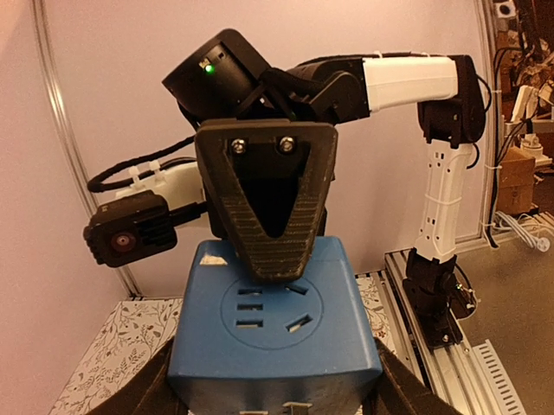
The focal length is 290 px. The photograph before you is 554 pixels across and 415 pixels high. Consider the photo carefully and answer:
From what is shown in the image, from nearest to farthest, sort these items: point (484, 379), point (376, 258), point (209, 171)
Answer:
point (209, 171)
point (484, 379)
point (376, 258)

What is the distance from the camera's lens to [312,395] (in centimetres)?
7.2

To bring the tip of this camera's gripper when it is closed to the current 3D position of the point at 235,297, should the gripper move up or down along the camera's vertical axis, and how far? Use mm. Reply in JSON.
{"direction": "up", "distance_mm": 23}

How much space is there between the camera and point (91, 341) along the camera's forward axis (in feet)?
1.959

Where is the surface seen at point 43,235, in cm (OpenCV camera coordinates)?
(-52.3, 7.4, 52.7)

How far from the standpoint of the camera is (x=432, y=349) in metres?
0.426

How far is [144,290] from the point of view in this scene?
82.7 cm

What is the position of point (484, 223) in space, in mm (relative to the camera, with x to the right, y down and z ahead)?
(550, 54, 639)

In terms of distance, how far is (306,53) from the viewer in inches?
21.16

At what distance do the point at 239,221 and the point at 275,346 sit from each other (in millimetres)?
43

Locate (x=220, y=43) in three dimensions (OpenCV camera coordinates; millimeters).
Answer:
(-40, -118, 194)

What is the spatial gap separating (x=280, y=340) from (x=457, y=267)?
645 millimetres

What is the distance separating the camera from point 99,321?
64.9 centimetres

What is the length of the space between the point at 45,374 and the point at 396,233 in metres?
0.886

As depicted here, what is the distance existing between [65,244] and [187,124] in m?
0.422

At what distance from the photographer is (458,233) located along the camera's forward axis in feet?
2.189

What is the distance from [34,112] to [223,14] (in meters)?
0.501

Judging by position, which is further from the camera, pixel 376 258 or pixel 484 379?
pixel 376 258

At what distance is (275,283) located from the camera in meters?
0.089

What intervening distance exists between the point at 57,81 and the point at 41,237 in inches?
15.63

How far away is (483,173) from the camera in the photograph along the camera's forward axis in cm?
59.7

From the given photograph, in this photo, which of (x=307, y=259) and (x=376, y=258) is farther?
(x=376, y=258)

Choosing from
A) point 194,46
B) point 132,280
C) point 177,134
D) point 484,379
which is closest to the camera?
point 484,379

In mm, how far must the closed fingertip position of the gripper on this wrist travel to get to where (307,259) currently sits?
36

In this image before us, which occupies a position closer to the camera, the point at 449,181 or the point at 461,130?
the point at 461,130

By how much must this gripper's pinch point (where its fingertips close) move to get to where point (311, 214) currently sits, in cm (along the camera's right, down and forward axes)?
(1.3, -4.8, 1.0)

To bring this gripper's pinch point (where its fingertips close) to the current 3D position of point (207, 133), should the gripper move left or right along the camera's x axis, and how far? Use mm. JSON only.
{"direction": "left", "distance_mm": 30}
